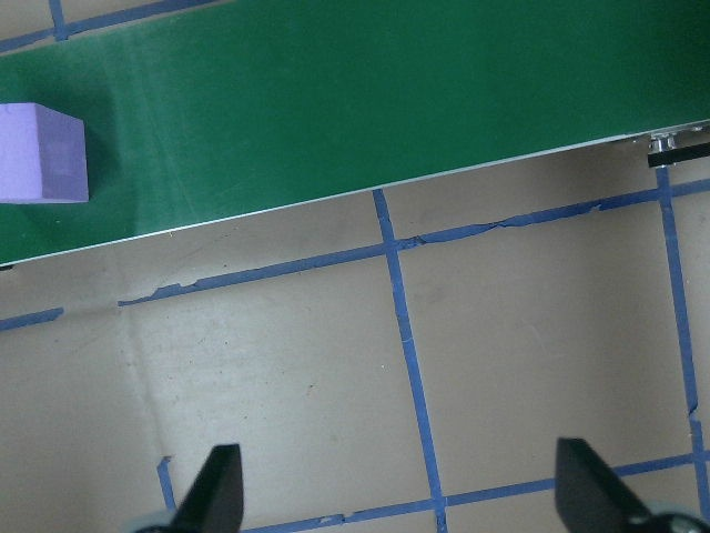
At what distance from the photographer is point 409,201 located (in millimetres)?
448

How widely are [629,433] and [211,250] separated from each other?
0.411 metres

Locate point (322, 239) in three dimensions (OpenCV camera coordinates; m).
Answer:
(-0.033, -0.023, 0.454)

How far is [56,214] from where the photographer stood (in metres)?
0.387

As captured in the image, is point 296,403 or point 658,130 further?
point 296,403

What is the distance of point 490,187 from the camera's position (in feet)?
1.456

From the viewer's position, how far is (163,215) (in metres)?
0.384

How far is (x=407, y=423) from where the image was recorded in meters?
0.468

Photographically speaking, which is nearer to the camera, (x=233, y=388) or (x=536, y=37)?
(x=536, y=37)

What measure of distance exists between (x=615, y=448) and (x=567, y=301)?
143 mm

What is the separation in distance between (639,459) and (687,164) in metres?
0.264

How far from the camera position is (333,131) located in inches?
14.70

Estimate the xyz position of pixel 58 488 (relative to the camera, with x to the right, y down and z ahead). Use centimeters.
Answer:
(-28.7, 21.2, 48.7)

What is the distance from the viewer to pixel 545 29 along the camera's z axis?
1.188 ft

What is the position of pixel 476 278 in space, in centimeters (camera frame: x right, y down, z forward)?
(10.3, 1.1, 45.3)

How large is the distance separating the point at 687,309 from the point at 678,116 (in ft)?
0.582

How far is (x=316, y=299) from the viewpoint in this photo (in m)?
0.459

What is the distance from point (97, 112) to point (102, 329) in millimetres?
198

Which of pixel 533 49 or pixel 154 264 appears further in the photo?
pixel 154 264

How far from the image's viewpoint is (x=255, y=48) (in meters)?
0.370

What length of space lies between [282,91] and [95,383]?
318 millimetres
